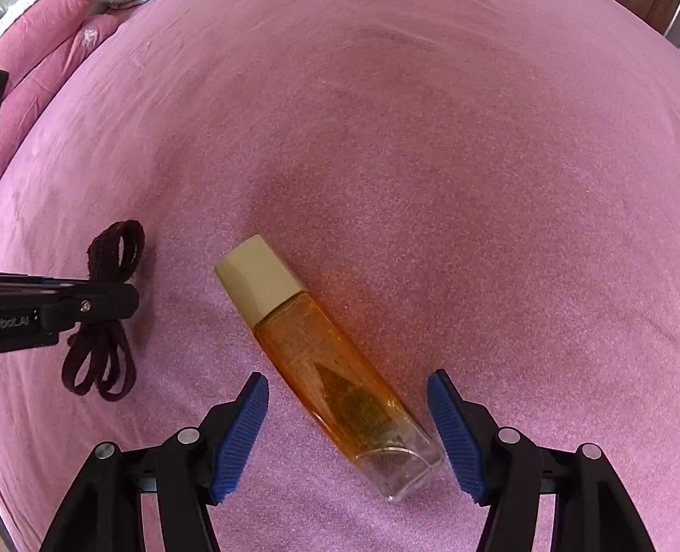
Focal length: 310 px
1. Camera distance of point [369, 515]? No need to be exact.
0.11 m
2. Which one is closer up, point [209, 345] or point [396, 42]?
Point [209, 345]
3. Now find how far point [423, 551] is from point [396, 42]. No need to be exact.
0.35 m
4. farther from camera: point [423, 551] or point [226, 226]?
Point [226, 226]
